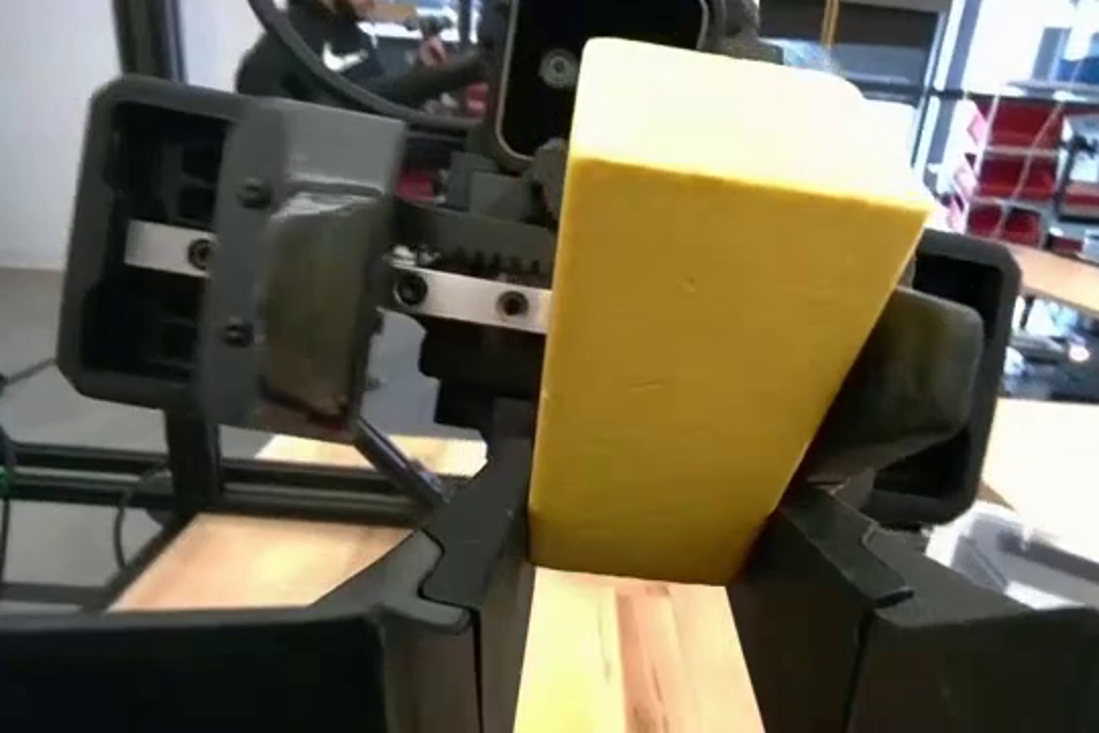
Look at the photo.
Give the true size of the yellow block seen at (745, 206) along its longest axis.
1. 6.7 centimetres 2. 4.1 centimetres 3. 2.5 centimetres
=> 1
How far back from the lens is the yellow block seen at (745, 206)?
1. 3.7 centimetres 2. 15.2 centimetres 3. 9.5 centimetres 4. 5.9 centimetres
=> 4
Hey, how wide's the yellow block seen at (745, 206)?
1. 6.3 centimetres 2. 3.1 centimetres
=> 2
